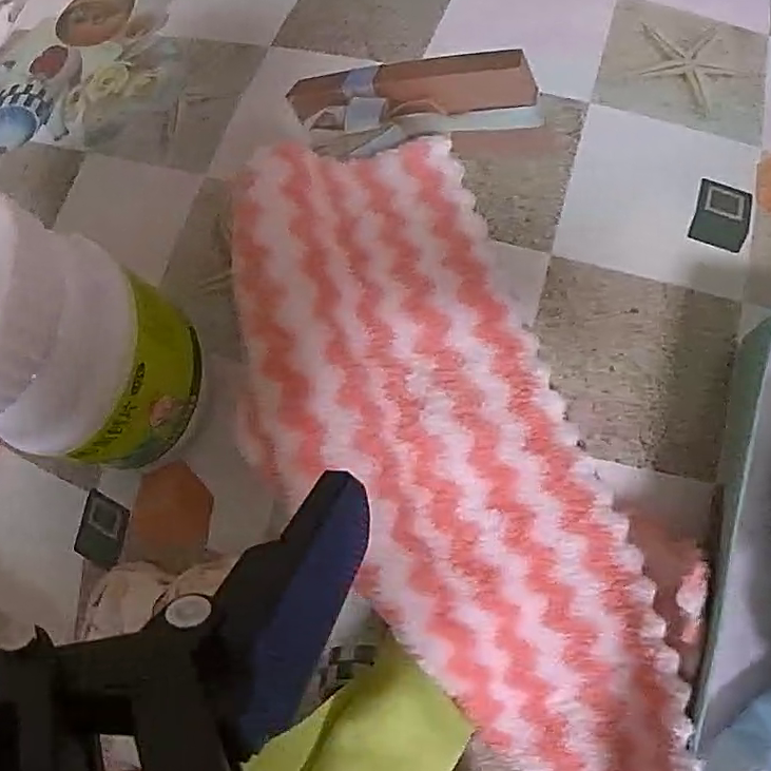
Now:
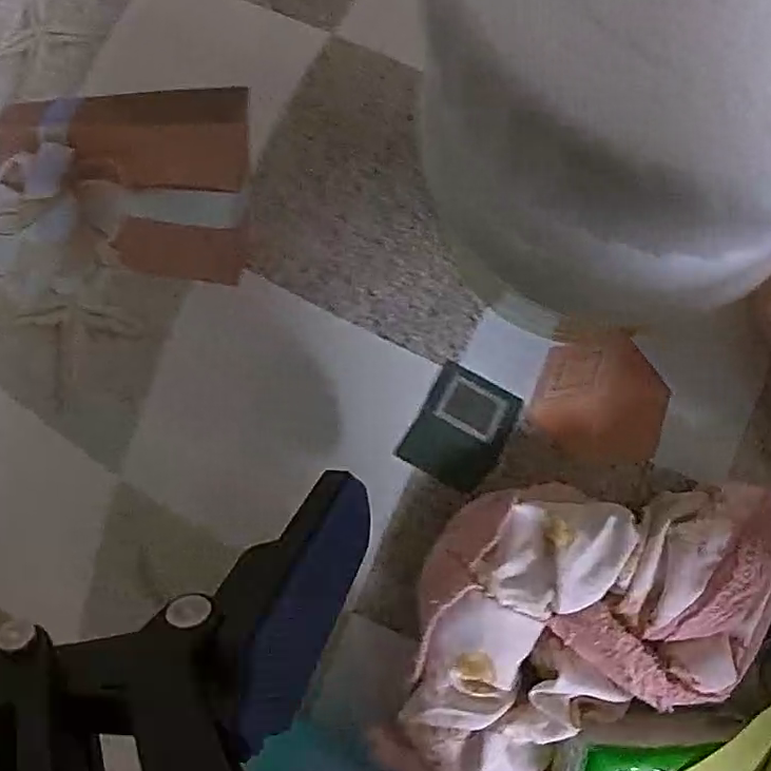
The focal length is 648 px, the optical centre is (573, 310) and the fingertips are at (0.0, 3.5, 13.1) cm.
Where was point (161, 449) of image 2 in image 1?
out of view
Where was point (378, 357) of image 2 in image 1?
[60, 490]
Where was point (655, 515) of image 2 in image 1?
[180, 578]
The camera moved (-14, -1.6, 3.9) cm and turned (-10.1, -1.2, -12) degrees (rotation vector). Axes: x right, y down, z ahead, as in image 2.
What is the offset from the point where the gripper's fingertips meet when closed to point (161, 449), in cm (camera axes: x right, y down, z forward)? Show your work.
In image 1: out of view, so can't triangulate
Estimated depth ≈ 12.9 cm
Right of the camera ≈ -9.8 cm
Down from the camera ≈ 3.3 cm
From the fingertips = (right, down, depth) − fingertips = (-9.8, 3.3, 12.9) − (0.0, 3.5, 13.1) = (-9.8, -0.2, -0.2) cm
Between the fingers? no
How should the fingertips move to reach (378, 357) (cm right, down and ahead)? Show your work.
In image 1: (60, 490)
Lens distortion: too large to triangulate
Estimated depth ≈ 13.8 cm
Right of the camera = (x − centre x) × depth ÷ focal length = (378 − 573) × 13.8 ÷ 648 = -4.2 cm
Down from the camera = (y − centre y) × depth ÷ focal length = (357 − 310) × 13.8 ÷ 648 = 1.0 cm
From the fingertips = (right, down, depth) − fingertips = (-4.2, 1.0, 13.8) − (0.0, 3.5, 13.1) = (-4.2, -2.5, 0.7) cm
Between the fingers? no
